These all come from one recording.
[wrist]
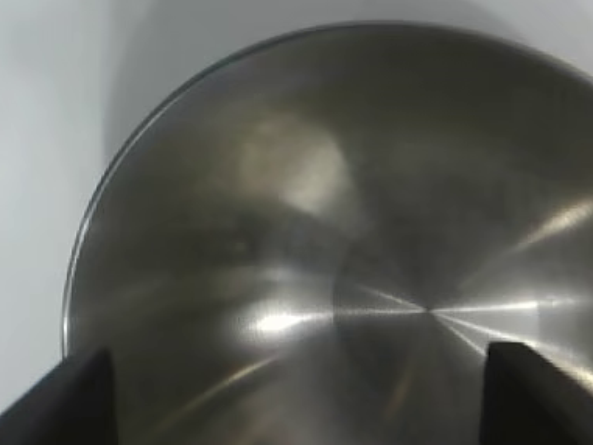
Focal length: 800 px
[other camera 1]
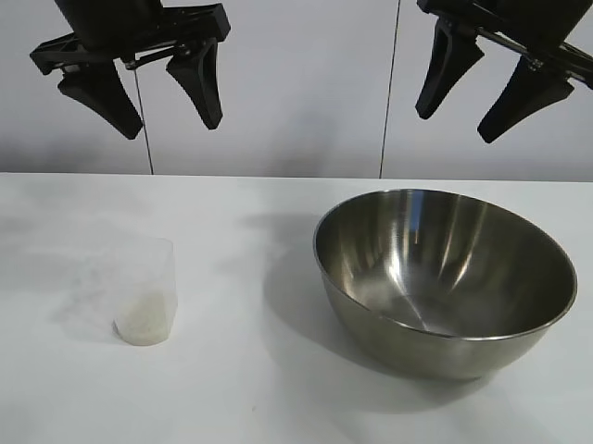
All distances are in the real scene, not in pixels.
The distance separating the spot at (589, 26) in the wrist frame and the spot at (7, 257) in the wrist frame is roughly 0.235 m.
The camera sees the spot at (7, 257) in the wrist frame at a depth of 0.315 m.
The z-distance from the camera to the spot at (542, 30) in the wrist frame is 0.288 m.
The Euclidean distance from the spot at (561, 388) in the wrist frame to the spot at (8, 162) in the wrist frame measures 0.274 m.
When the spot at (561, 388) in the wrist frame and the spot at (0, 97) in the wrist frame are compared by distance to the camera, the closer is the spot at (561, 388) in the wrist frame.
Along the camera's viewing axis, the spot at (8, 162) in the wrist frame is 0.326 m out.
